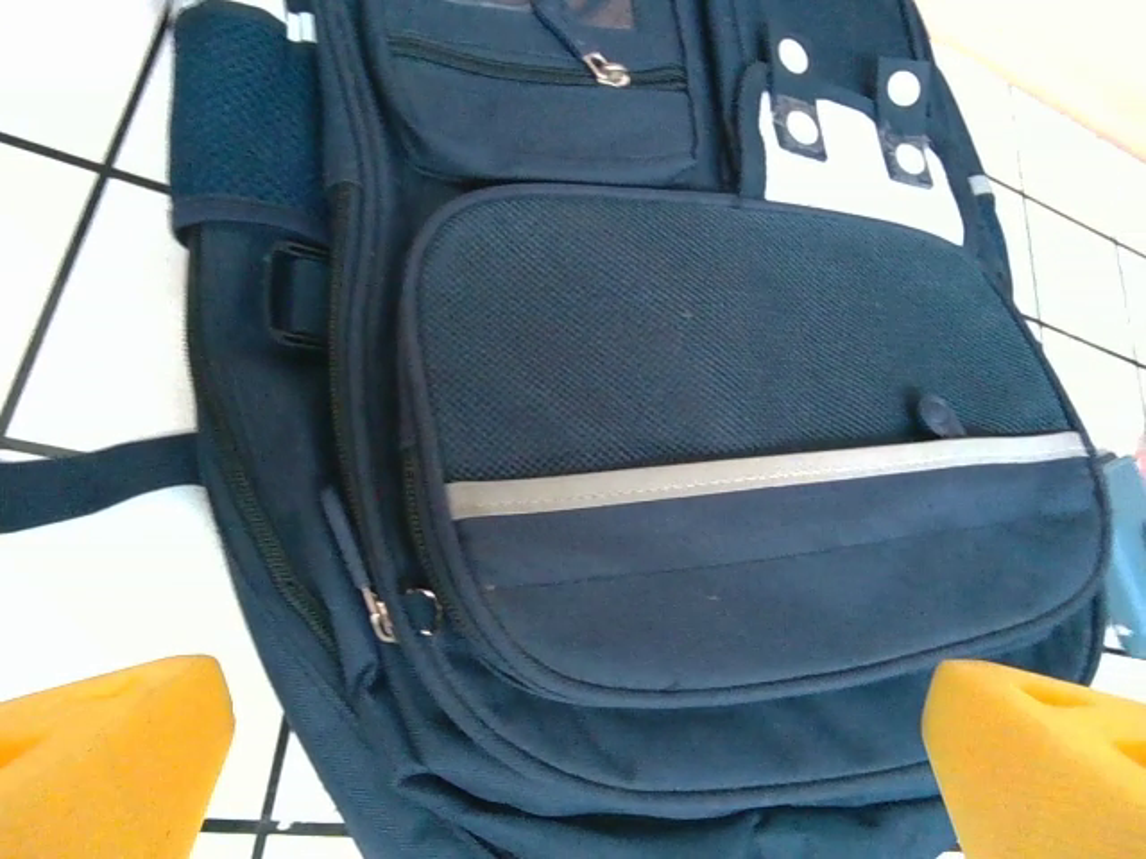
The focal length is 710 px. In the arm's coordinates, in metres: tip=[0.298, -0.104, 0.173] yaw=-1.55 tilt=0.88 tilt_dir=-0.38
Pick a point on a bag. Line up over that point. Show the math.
Bag: at (638, 425)
Going straight down, the gripper lands at: (400, 682)
Gap right in the picture ≈ 0.056 m
Gap up in the picture ≈ 0.071 m
Picture right, in the arm's axes = (cos(yaw), sin(yaw)) = (cos(-1.55), sin(-1.55)) = (0.021, -1.000)
Picture up, in the arm's axes = (-sin(yaw), cos(yaw)) = (1.000, 0.021)
Move = gap right × picture right + gap up × picture up = 0.056 × (0.021, -1.000) + 0.071 × (1.000, 0.021) = (0.072, -0.055) m
Goal = tip + move = (0.298, -0.104) + (0.072, -0.055) = (0.370, -0.159) m
Distance to move = √(0.072² + (-0.055)²) = 0.091 m
Lined up before the move (within 0.02 m)? 0.091 ≥ 0.02, so no
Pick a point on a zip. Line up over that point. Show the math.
Zip: at (403, 45)
Going straight down, the gripper lands at: (400, 682)
Gap right in the picture ≈ -0.019 m
Gap up in the picture ≈ 0.194 m
Picture right, in the arm's axes = (cos(yaw), sin(yaw)) = (cos(-1.55), sin(-1.55)) = (0.021, -1.000)
Picture up, in the arm's axes = (-sin(yaw), cos(yaw)) = (1.000, 0.021)
Move = gap right × picture right + gap up × picture up = -0.019 × (0.021, -1.000) + 0.194 × (1.000, 0.021) = (0.194, 0.023) m
Goal = tip + move = (0.298, -0.104) + (0.194, 0.023) = (0.492, -0.081) m
Distance to move = √(0.194² + 0.023²) = 0.195 m
Lined up before the move (within 0.02 m)? 0.195 ≥ 0.02, so no
